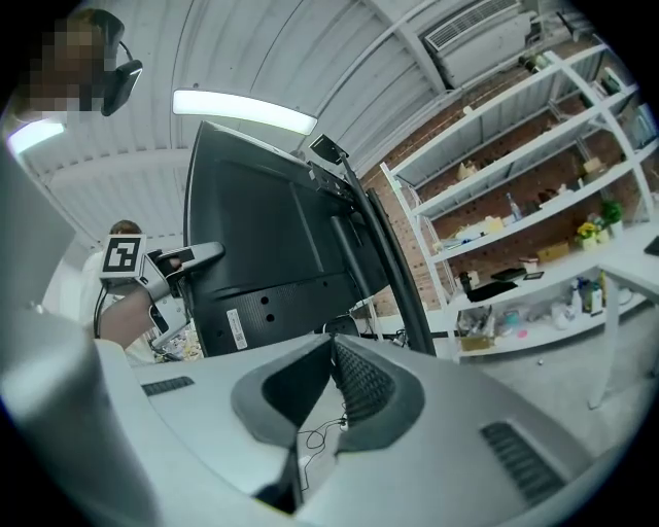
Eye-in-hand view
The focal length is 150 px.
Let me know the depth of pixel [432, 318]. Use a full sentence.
The distance between the camera and pixel [432, 318] comes out to 1.71 meters.
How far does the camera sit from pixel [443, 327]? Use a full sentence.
Pixel [443, 327] lies at roughly 1.59 meters from the camera.
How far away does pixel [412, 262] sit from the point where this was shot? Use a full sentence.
From the lens, pixel [412, 262] is about 1.86 meters away.
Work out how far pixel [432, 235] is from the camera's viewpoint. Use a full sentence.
The distance between the lens and pixel [432, 235] is 1.55 meters.
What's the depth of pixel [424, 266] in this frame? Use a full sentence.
The estimated depth of pixel [424, 266] from the camera is 1.74 meters.
